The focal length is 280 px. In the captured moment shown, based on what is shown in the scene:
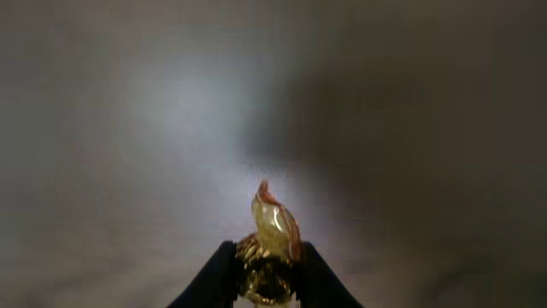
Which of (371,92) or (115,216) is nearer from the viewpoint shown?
(371,92)

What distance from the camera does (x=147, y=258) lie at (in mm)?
218

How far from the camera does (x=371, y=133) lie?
19.5cm

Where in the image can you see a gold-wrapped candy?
(273, 227)

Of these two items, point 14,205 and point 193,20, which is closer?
point 193,20

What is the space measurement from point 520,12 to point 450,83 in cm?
5.8

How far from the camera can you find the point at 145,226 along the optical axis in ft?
0.700

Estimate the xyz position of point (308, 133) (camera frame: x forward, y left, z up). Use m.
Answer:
(0.196, -0.026, 0.017)

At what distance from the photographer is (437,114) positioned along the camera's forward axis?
192 mm

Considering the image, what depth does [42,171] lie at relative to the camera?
20.7cm

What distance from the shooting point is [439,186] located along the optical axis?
7.95 inches

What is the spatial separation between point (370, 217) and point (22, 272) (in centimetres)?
27.8

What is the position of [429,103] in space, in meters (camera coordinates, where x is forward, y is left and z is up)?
(0.190, -0.108, 0.036)

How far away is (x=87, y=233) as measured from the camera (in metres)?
0.216

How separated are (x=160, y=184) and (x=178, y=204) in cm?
2.0

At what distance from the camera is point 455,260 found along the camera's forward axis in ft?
0.699

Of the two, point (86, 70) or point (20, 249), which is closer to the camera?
point (86, 70)

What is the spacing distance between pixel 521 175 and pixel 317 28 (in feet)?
0.586
